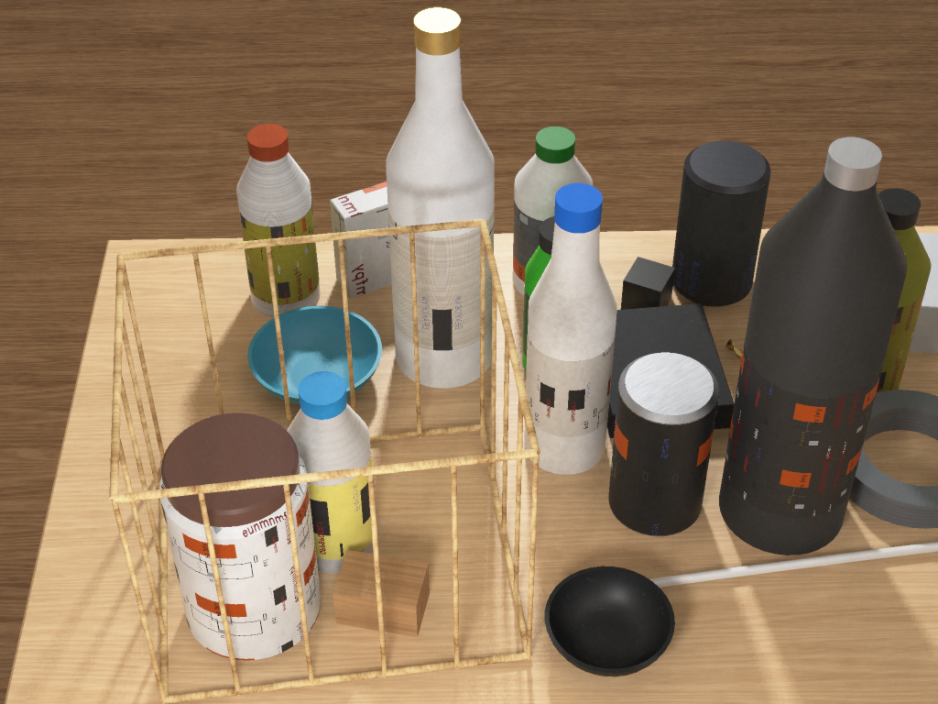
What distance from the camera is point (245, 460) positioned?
3.075 ft

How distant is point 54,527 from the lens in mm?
1093

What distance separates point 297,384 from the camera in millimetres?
1187

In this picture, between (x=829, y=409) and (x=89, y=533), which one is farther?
(x=89, y=533)

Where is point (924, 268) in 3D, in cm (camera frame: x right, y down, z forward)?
(32.0, -5.9, 109.4)

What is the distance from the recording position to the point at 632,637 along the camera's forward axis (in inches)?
40.12

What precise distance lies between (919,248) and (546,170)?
28.1 cm

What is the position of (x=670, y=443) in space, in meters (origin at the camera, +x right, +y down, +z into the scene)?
(0.131, 0.059, 1.013)

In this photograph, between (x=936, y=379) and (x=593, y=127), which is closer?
(x=936, y=379)

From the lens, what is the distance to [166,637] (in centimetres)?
101.9

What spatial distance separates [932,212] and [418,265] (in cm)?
165.1

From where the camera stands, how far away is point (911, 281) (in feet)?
3.57

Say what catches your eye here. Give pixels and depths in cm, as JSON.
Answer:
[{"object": "can", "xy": [720, 222], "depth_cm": 118.9}, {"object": "block", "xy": [396, 588], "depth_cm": 101.1}]

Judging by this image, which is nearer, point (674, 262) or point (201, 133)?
point (674, 262)

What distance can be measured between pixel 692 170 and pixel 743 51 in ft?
5.85

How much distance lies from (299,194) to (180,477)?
31.7 cm

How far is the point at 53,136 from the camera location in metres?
2.70

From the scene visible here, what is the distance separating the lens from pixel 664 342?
3.897ft
